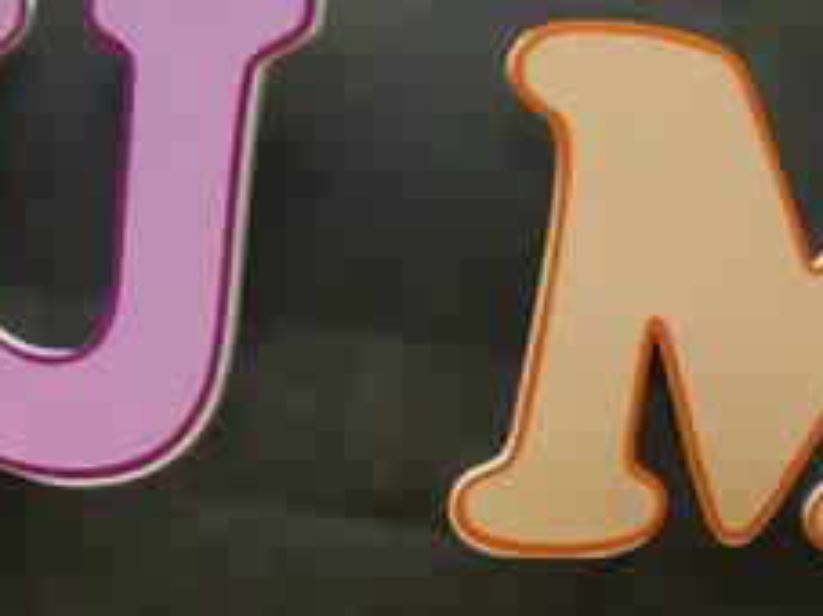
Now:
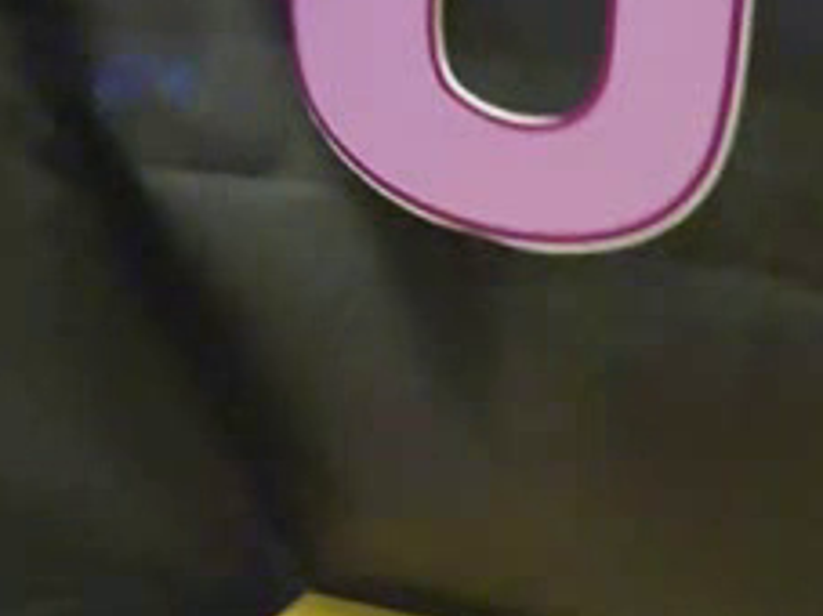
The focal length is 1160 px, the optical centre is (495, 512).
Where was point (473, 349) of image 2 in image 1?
[14, 584]
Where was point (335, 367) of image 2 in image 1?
out of view
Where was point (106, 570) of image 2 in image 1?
out of view
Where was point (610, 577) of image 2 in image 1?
out of view
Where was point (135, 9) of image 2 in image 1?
out of view
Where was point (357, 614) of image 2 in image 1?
out of view
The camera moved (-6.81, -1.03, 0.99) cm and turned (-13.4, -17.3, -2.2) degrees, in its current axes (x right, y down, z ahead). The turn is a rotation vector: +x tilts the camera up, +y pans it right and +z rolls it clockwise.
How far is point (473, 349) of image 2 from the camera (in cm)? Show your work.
Same point in image 1: (14, 584)
Lens distortion: too large to triangulate
Depth by eye ~ 66.4 cm
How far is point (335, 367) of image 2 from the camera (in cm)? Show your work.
Same point in image 1: out of view, so can't triangulate
Depth by eye ~ 69.9 cm
